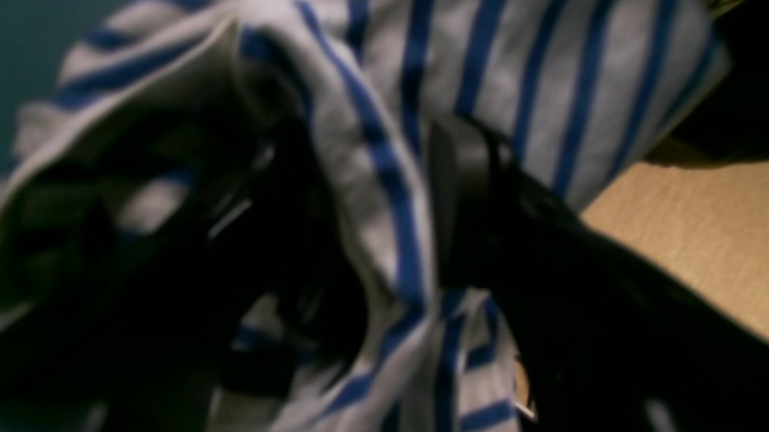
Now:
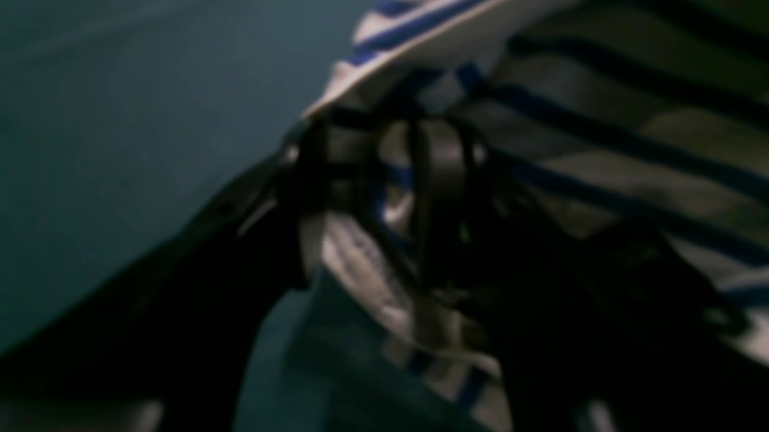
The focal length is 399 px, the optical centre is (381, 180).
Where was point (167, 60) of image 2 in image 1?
out of view
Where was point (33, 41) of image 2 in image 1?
out of view
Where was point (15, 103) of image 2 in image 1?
out of view
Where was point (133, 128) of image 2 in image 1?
out of view
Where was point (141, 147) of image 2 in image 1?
out of view
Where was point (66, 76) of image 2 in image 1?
out of view
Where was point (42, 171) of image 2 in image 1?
out of view
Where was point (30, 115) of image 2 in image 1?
out of view
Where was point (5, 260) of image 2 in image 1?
out of view
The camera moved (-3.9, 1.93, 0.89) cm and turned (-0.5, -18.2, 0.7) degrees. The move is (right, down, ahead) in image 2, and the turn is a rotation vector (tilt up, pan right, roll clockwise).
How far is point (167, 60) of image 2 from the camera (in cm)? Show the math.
Same point in image 1: out of view, so can't triangulate
Depth by eye ≈ 21.7 cm
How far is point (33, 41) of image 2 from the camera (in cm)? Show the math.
Same point in image 1: out of view, so can't triangulate
Depth by eye ≈ 24.1 cm
